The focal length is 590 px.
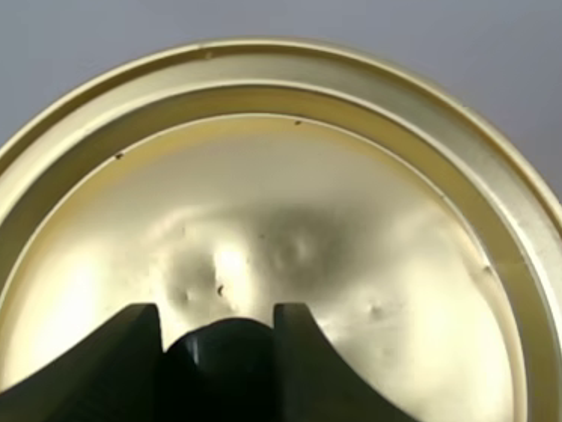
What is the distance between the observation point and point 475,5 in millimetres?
292

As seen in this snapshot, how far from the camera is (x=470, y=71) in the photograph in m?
0.330

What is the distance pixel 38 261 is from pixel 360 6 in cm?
20.9

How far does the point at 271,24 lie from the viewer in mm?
300

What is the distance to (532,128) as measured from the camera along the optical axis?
0.376 meters

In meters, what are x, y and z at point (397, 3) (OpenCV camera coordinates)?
(0.059, -0.105, 0.290)

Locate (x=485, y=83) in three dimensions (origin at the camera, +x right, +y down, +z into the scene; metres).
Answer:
(0.120, -0.075, 0.338)

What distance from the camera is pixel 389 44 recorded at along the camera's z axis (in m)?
0.313

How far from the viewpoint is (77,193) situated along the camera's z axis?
156mm

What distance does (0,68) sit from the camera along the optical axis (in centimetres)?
32.2

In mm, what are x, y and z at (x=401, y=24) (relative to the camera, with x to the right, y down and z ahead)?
(63, -98, 302)

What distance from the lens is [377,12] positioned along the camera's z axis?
295mm

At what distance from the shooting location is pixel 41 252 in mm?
153
